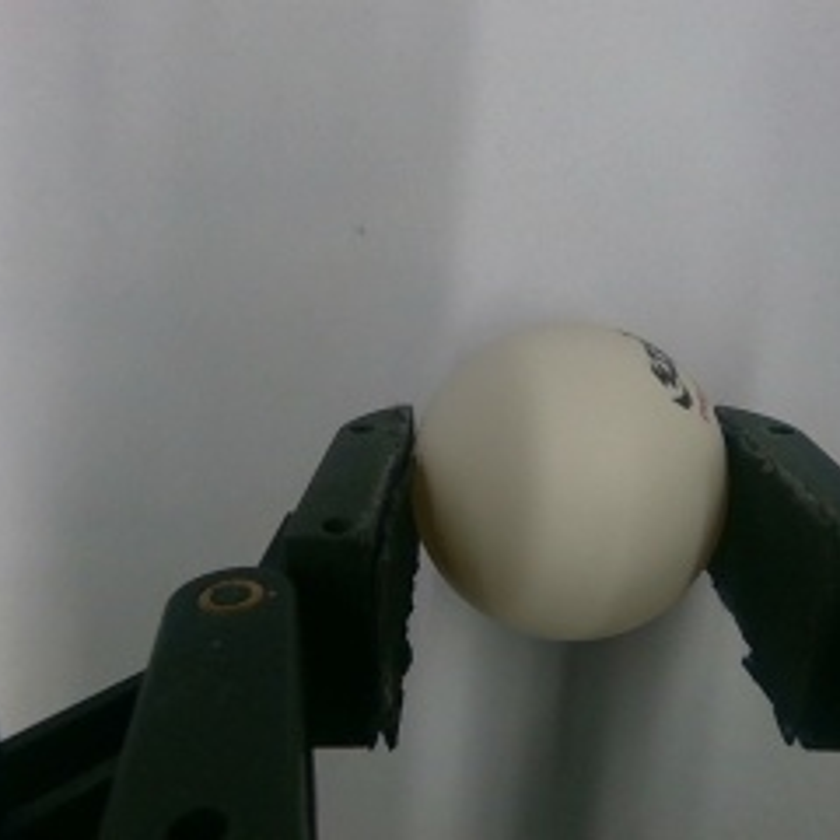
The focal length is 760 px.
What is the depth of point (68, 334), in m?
0.126
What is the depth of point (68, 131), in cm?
12.2
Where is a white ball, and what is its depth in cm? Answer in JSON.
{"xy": [572, 481], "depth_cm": 7.5}
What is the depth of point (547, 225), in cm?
11.8
